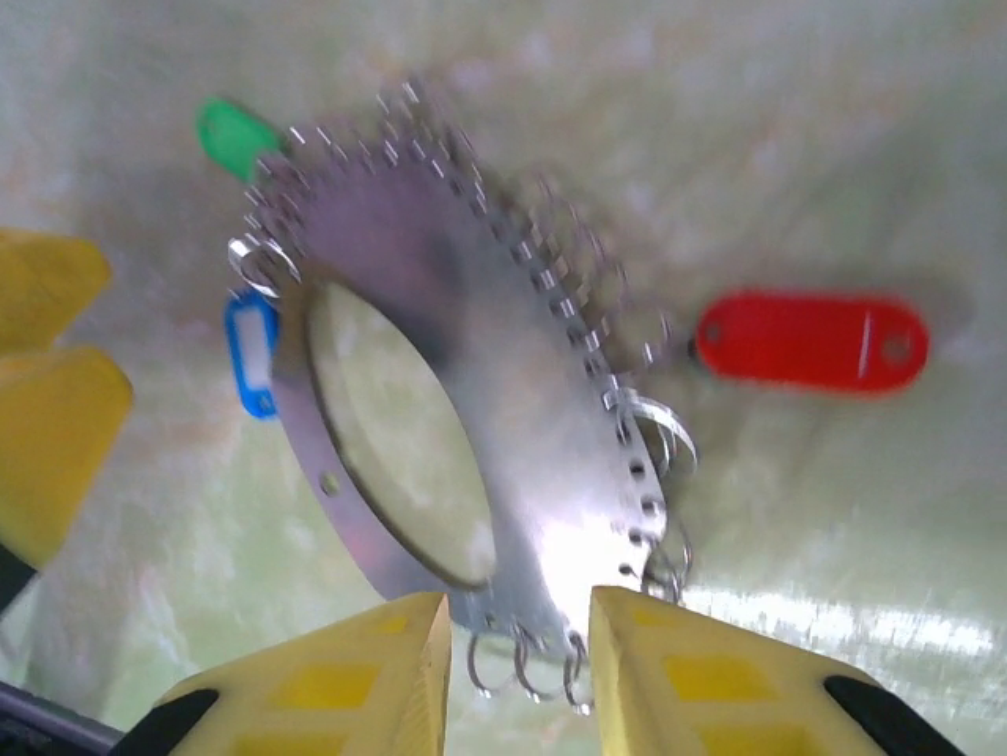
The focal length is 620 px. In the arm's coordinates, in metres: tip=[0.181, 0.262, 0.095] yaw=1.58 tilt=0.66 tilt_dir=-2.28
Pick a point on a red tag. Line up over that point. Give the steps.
Red tag: at (811, 340)
Going straight down, the gripper lands at: (668, 509)
Error right in the image ≈ 0.034 m
Error up in the image ≈ 0.043 m
Image right, in the arm's axes = (cos(yaw), sin(yaw)) = (cos(1.58), sin(1.58)) = (-0.009, 1.000)
Image up, in the arm's axes = (-sin(yaw), cos(yaw)) = (-1.000, -0.009)
Move = error right × image right + error up × image up = 0.034 × (-0.009, 1.000) + 0.043 × (-1.000, -0.009) = (-0.043, 0.034) m
Goal = tip + move = (0.181, 0.262) + (-0.043, 0.034) = (0.138, 0.296) m
Distance to move = √((-0.043)² + 0.034²) = 0.055 m
Already lined up (within 0.02 m)? 0.055 ≥ 0.02, so no
